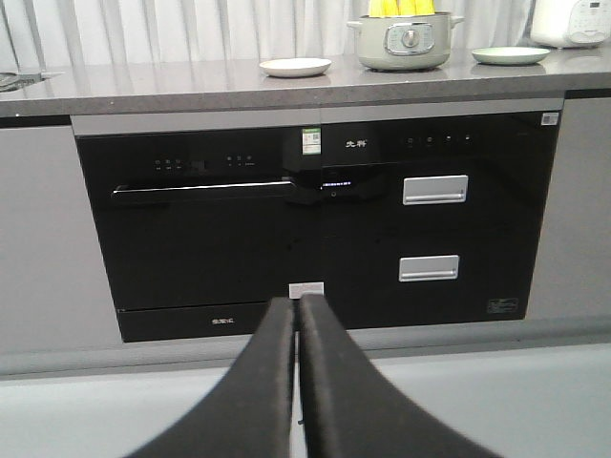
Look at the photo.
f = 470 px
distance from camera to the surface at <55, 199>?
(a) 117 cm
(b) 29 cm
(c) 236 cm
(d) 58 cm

a

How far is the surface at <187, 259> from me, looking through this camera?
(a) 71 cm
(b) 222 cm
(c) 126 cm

c

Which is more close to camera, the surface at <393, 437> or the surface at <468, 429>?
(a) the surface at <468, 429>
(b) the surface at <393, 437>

b

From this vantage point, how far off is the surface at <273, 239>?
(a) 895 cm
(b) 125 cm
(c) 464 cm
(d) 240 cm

b

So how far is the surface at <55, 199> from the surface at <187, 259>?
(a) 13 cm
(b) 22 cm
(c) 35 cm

c

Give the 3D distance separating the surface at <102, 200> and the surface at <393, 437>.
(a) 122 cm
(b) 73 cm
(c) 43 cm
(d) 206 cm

a

